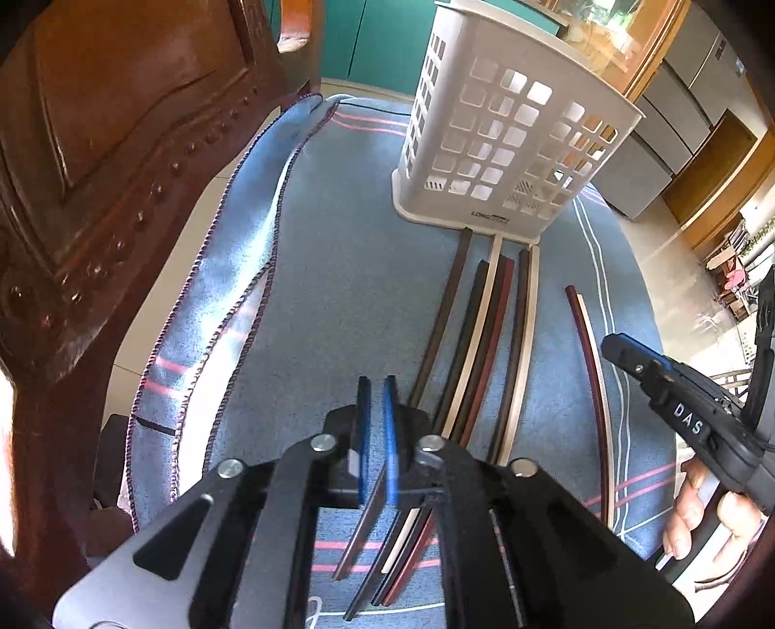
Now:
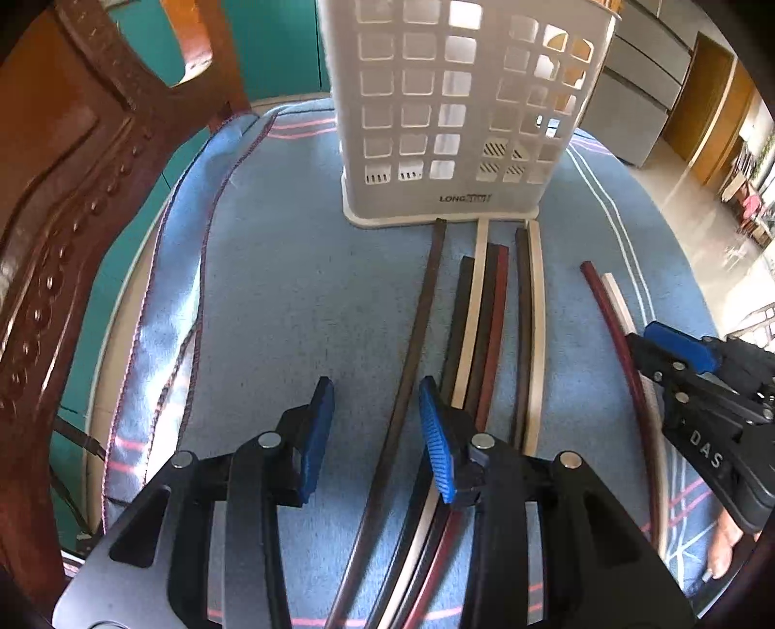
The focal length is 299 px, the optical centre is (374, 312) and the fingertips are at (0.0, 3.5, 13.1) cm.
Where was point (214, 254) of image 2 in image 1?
[285, 211]
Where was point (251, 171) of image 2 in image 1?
[318, 147]
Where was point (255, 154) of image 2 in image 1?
[322, 133]
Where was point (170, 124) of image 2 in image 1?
[271, 85]
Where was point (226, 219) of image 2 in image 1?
[296, 184]
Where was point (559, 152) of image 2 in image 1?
[568, 200]
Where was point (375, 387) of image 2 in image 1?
[402, 362]
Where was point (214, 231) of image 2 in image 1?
[288, 191]
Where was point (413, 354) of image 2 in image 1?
[436, 335]
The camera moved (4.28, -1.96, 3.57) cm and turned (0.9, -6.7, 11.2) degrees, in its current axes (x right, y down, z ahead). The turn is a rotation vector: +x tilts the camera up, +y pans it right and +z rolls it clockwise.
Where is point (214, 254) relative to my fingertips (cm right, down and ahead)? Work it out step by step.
Same point in image 1: (285, 211)
Lens distortion: too large to triangulate
Depth by eye ≈ 15.0 cm
Right of the camera ≈ -9.1 cm
Down from the camera ≈ -3.2 cm
Offset = (right, down, depth) − fingertips = (-9.1, -3.2, 15.0) − (0.0, 3.5, 13.1) = (-9.1, -6.7, 1.9) cm
If I closed now, would that point be between the fingertips? no
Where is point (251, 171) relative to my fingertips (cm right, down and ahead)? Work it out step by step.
Same point in image 1: (318, 147)
Lens distortion: too large to triangulate
Depth by eye ≈ 18.5 cm
Right of the camera ≈ -8.9 cm
Down from the camera ≈ -10.2 cm
Offset = (right, down, depth) − fingertips = (-8.9, -10.2, 18.5) − (0.0, 3.5, 13.1) = (-8.9, -13.7, 5.4) cm
If I closed now, would that point be between the fingertips? no
